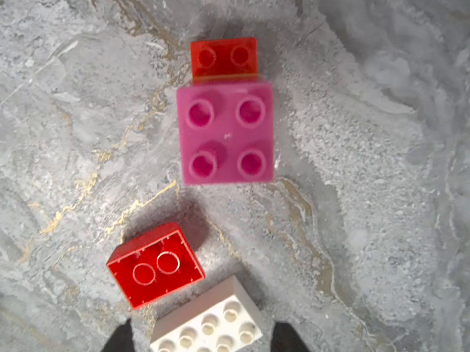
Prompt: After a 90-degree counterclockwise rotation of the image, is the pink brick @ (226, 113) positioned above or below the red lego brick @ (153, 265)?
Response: Above

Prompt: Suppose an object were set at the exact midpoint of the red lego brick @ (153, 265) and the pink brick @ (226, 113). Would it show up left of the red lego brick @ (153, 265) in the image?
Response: No

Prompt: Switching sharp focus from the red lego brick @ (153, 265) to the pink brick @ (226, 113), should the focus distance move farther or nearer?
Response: Nearer

